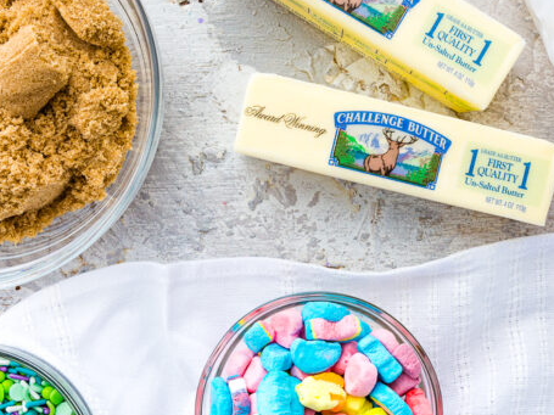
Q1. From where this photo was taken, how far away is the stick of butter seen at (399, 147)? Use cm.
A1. 42.9 cm

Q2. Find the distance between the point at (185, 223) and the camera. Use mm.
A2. 459 mm

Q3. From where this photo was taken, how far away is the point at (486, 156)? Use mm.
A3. 430 mm

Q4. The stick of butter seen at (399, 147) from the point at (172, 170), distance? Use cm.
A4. 9.4 cm

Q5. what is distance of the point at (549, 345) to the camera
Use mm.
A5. 463 mm

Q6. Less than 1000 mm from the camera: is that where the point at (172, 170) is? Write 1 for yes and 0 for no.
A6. 1

